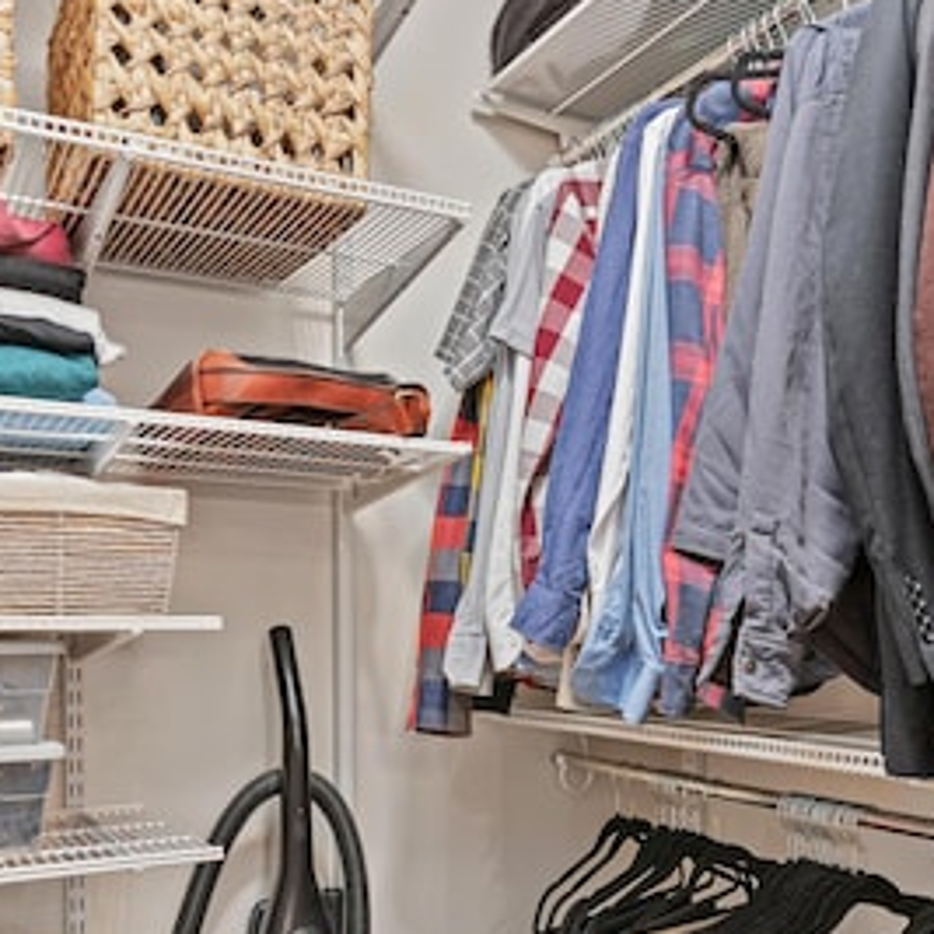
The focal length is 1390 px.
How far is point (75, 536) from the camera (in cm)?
138.1
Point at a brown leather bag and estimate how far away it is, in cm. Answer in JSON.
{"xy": [295, 393], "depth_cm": 147.3}
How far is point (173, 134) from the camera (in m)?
1.416
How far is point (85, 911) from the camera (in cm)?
169.6
